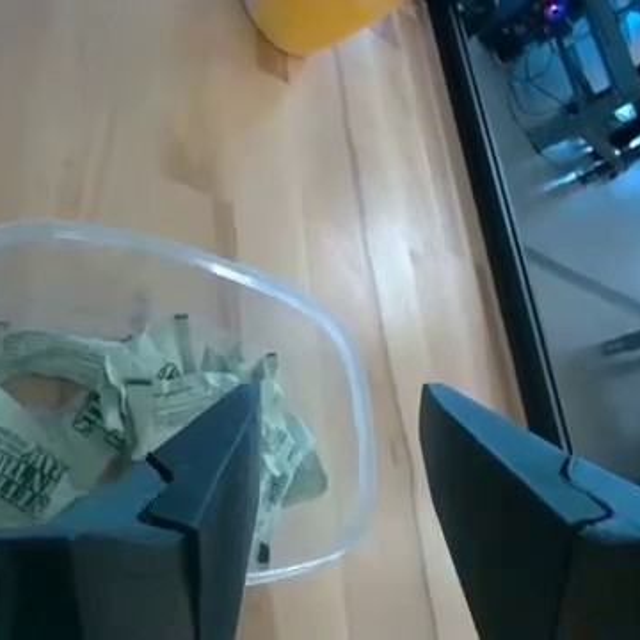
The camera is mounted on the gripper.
Input: In the camera's view, shifting the gripper which way, left or right, would narrow the sideways gap to the pale green sachet located at (0,480)?
Output: Left.
Input: Suppose the photo fades out column by column, beginning on the right. Is the container located at (79,278) gone before the middle of the picture?
Output: No.
Input: Trimming one side off the image so that the container located at (79,278) stays in, which side goes, the right or left?
Output: Right.
